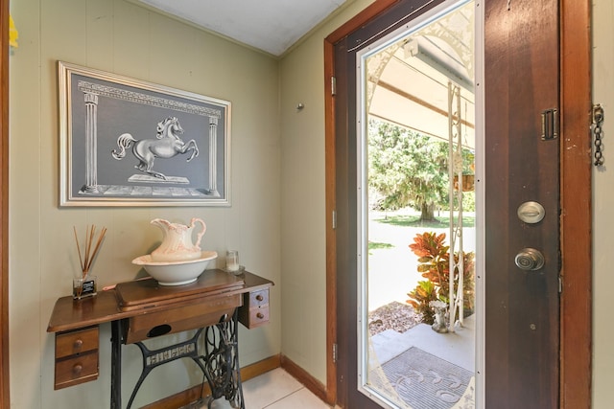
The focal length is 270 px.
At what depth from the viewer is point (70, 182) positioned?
1.31 metres

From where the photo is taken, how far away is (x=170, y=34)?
1.61 metres

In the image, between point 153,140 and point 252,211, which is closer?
point 153,140

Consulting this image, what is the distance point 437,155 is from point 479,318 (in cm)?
67

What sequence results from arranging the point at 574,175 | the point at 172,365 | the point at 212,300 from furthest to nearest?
the point at 172,365, the point at 212,300, the point at 574,175

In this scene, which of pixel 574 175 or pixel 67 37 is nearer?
pixel 574 175

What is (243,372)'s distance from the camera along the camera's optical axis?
1.83 metres

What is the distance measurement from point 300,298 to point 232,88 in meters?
1.51

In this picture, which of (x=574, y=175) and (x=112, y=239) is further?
(x=112, y=239)

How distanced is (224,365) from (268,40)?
2.07 meters

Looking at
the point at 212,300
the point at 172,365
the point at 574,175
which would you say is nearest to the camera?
the point at 574,175

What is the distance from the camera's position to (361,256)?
147cm

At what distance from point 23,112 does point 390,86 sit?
173 cm

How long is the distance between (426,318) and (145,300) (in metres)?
1.25

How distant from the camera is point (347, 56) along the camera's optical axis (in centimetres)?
151

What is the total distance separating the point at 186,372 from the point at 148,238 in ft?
2.79

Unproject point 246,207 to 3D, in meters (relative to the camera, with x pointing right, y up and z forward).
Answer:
(-0.43, -0.02, 1.88)

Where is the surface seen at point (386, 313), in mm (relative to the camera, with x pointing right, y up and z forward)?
(411, -567, 1393)

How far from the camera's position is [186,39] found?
1.66m

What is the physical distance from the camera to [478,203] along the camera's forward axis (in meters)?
1.02

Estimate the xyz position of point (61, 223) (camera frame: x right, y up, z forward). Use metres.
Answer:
(-1.19, -0.09, 1.31)

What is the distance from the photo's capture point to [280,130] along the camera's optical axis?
2.03 m

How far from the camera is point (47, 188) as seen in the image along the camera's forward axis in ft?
4.18
